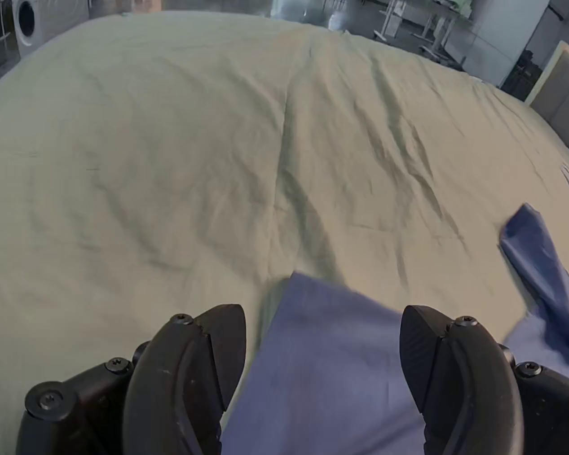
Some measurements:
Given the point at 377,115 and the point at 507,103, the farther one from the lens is the point at 507,103.
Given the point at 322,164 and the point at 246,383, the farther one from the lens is the point at 322,164.
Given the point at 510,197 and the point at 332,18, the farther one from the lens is the point at 332,18.
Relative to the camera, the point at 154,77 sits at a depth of 13.3 inches.
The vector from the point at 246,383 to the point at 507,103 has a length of 42.7 inches.
